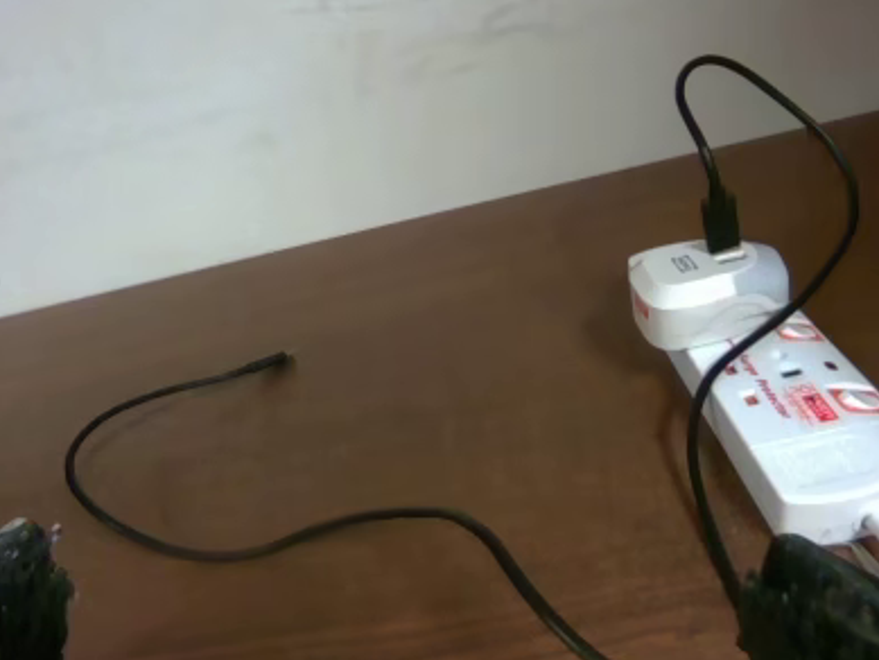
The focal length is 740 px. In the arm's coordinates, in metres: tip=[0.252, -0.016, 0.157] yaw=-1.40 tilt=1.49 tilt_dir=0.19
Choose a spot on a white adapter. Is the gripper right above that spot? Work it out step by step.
White adapter: at (706, 297)
Where the gripper would land: below the image
Error right in the image ≈ 0.110 m
Error up in the image ≈ 0.233 m
Image right, in the arm's axes = (cos(yaw), sin(yaw)) = (cos(-1.40), sin(-1.40)) = (0.170, -0.985)
Image up, in the arm's axes = (-sin(yaw), cos(yaw)) = (0.985, 0.170)
Move = error right × image right + error up × image up = 0.110 × (0.170, -0.985) + 0.233 × (0.985, 0.170) = (0.248, -0.069) m
Goal = tip + move = (0.252, -0.016) + (0.248, -0.069) = (0.500, -0.085) m
Distance to move = √(0.248² + (-0.069)²) = 0.257 m
Lined up (within 0.02 m)? 0.257 ≥ 0.02, so no
